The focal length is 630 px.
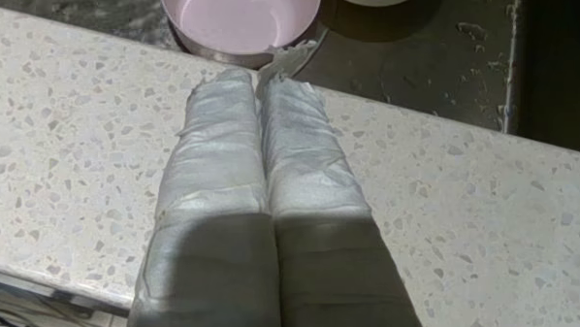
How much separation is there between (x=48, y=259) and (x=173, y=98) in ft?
0.248

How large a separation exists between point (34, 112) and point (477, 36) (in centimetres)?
41.5

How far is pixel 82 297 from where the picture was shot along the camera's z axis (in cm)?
21.0

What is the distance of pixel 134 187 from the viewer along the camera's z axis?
0.734 ft

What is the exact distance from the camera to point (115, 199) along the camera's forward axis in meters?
0.221

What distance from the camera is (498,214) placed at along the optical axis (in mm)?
240

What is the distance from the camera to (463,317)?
0.223m

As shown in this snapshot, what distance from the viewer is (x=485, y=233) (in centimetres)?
23.6

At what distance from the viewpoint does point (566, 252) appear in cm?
23.8

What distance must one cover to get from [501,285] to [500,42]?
36.2 cm

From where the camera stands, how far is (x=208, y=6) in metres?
0.520

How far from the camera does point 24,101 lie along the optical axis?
22.8cm

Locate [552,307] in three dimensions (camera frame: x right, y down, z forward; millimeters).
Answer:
(87, 48, 229)

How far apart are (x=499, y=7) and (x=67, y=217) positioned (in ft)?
1.492

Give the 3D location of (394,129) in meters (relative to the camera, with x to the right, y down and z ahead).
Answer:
(0.038, -0.013, 0.247)

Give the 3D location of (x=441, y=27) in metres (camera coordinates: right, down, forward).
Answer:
(0.124, -0.114, 0.543)

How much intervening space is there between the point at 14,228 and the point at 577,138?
1.170 feet

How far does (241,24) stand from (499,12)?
220mm
